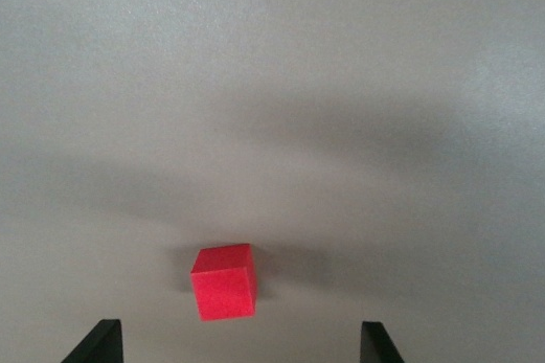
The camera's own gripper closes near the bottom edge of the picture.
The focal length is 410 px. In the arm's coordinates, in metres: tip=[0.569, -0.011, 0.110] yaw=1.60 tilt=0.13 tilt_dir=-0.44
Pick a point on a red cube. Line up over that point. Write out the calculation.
Red cube: at (224, 272)
Where the gripper would land: (261, 254)
Offset right in the picture ≈ -0.020 m
Offset up in the picture ≈ 0.002 m
Picture right, in the arm's axes = (cos(yaw), sin(yaw)) = (cos(1.60), sin(1.60)) = (-0.029, 1.000)
Picture up, in the arm's axes = (-sin(yaw), cos(yaw)) = (-1.000, -0.029)
Move = offset right · picture right + offset up · picture up = -0.020 · (-0.029, 1.000) + 0.002 · (-1.000, -0.029) = (-0.001, -0.020) m
New position = tip + move = (0.569, -0.011) + (-0.001, -0.020) = (0.568, -0.031) m
Length of the move = √((-0.001)² + (-0.020)²) = 0.02002 m
Lined up already (within 0.02 m)? 0.02002 ≥ 0.02, so no
